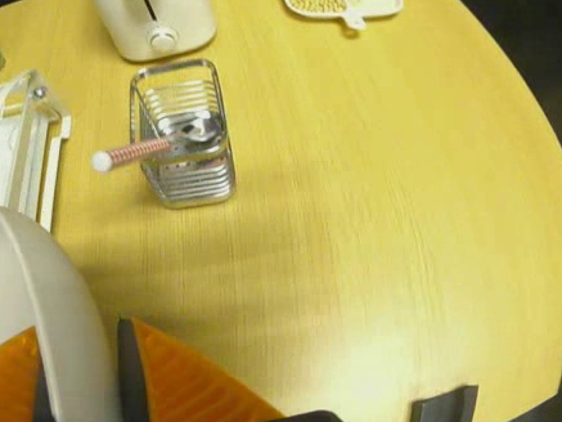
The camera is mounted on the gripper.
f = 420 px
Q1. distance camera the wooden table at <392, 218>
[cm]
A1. 36.0cm

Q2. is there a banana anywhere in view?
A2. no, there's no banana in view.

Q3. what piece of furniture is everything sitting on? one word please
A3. table

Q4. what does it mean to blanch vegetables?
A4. boil them briefly, then cool them in ice water

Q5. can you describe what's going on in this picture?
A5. a gripper with orange fingers is holding a pale, curved object over a yellowish wooden table. a metal wire basket with a spoon resting in it stands nearby, with a white rack-like item off to the left. parts of a couple of other whitish items show along the top edge.

